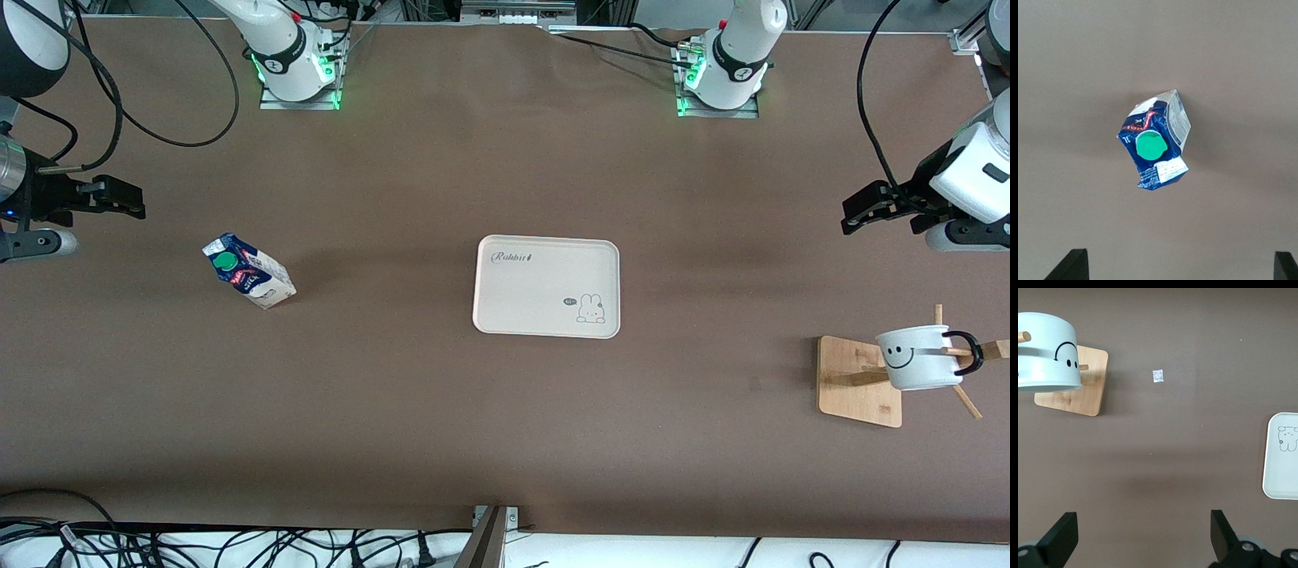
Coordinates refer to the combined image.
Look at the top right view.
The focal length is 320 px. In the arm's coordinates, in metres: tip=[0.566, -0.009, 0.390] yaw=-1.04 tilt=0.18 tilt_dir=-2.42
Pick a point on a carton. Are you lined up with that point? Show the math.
Carton: pixel (1153, 141)
Going straight down, the gripper lands at: (1188, 112)
Error right in the image ~ -0.036 m
Error up in the image ~ 0.006 m, ignoring height (the point only appears below the landing spot because of the viewpoint)
Image right, in the arm's axes = (cos(yaw), sin(yaw)) = (cos(-1.04), sin(-1.04)) = (0.506, -0.862)
Image up, in the arm's axes = (-sin(yaw), cos(yaw)) = (0.862, 0.506)
Move = error right * image right + error up * image up = -0.036 * (0.506, -0.862) + 0.006 * (0.862, 0.506) = (-0.013, 0.034) m
Target = tip + move = (0.566, -0.009) + (-0.013, 0.034) = (0.553, 0.025) m
Distance to move = sqrt((-0.013)**2 + 0.034**2) = 0.036 m
Lined up (within 0.02 m)? 0.036 >= 0.02, so no
